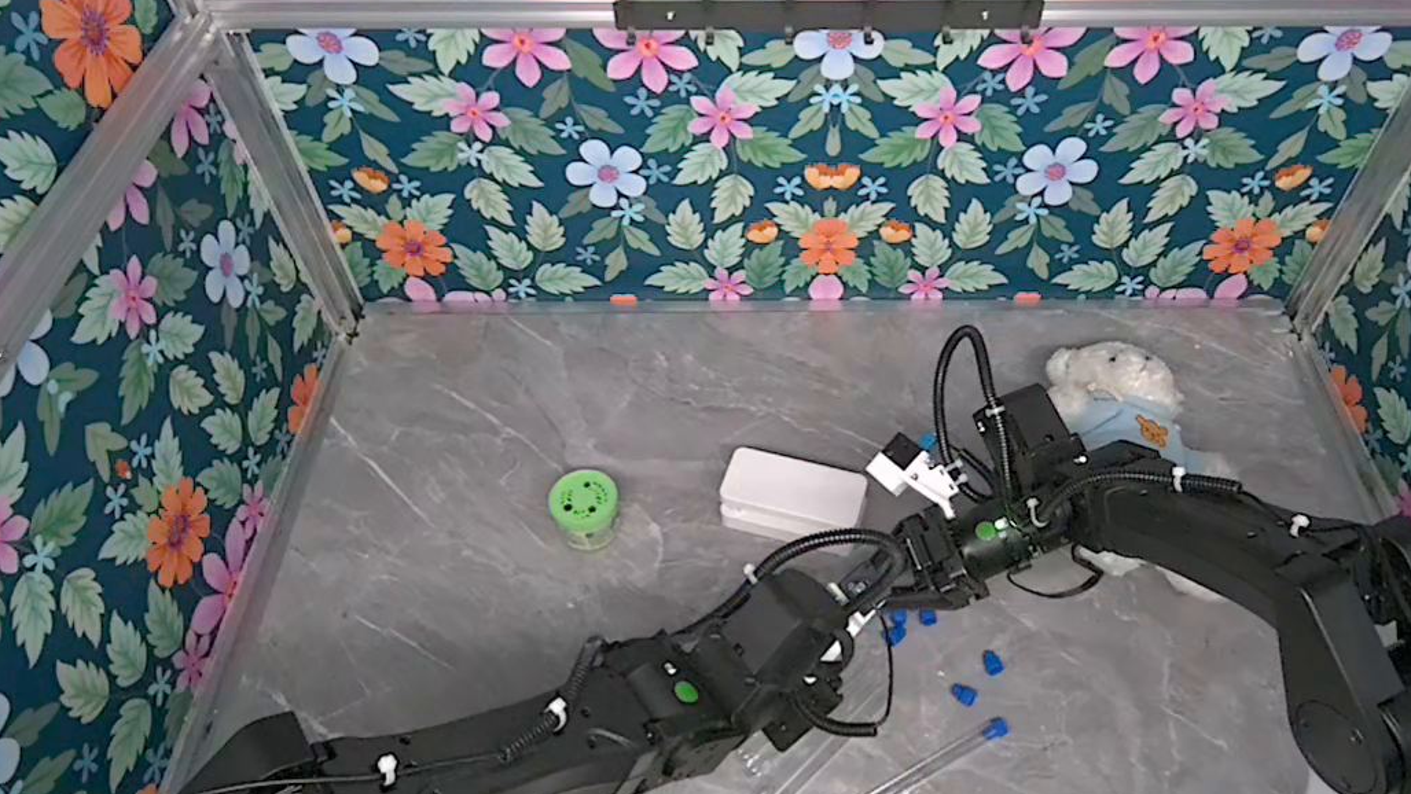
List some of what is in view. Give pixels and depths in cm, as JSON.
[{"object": "black hook rail", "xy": [789, 10], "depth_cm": 93.8}, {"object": "green lidded small jar", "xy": [583, 503], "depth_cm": 99.3}]
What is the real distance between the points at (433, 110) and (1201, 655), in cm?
93.8
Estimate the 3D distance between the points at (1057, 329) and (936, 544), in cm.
52.5
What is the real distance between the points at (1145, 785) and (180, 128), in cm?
106.1
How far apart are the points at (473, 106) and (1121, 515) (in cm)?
76.6
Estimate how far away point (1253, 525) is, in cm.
58.1
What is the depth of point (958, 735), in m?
0.88
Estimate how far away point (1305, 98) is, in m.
1.05
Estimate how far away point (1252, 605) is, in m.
0.56
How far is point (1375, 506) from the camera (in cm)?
110.5
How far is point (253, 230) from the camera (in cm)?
108.3
